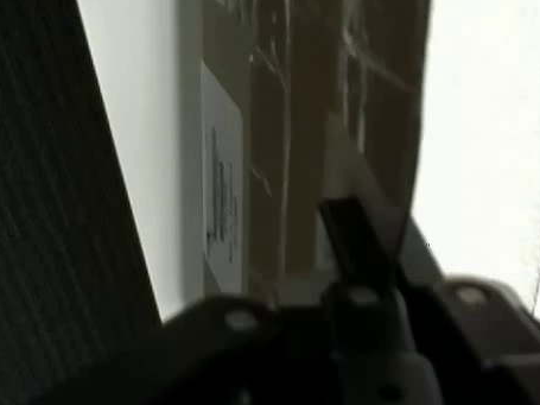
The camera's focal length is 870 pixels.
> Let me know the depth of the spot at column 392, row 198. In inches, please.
The spot at column 392, row 198 sits about 5.8 in away.
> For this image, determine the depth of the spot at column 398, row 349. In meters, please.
Estimated at 0.115 m.
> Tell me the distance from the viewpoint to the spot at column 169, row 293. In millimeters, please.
About 412 mm from the camera.
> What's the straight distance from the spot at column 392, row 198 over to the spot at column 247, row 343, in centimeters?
Just about 4.3 cm.
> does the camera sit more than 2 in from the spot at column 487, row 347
Yes.
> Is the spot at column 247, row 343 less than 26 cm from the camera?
Yes.
